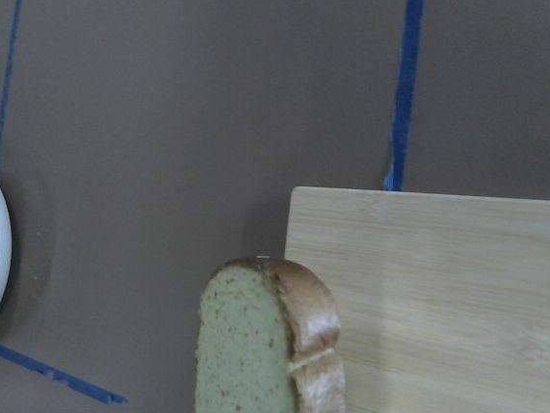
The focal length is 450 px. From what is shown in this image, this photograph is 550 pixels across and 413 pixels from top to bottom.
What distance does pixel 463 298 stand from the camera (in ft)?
0.722

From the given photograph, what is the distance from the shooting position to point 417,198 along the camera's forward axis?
0.772ft

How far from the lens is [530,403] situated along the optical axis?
0.202 meters

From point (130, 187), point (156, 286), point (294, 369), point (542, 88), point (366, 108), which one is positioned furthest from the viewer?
point (130, 187)

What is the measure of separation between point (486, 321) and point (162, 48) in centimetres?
29.4

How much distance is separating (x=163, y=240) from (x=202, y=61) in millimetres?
135

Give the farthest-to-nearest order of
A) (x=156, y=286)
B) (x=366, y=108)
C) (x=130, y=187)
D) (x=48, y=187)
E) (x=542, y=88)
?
(x=48, y=187) > (x=130, y=187) > (x=156, y=286) > (x=366, y=108) > (x=542, y=88)

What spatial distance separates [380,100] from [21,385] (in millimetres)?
385

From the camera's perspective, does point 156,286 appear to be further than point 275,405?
Yes

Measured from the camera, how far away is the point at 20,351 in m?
0.398

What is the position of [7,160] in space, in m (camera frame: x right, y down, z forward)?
(-0.263, -0.045, 0.437)

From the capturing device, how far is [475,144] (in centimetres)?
24.0

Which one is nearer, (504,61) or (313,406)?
(313,406)

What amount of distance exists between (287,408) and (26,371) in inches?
12.83

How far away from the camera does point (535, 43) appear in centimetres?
23.2

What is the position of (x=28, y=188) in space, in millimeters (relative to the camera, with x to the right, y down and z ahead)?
(-230, -16, 416)

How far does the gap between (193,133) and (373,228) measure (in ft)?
0.514

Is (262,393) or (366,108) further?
(366,108)

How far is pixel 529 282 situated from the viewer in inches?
8.22

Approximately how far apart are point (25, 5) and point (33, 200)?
20.2 cm

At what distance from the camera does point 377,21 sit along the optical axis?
272 millimetres

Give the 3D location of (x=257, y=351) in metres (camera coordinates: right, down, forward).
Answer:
(-0.007, 0.058, 0.178)

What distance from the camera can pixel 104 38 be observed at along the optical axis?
1.270 feet
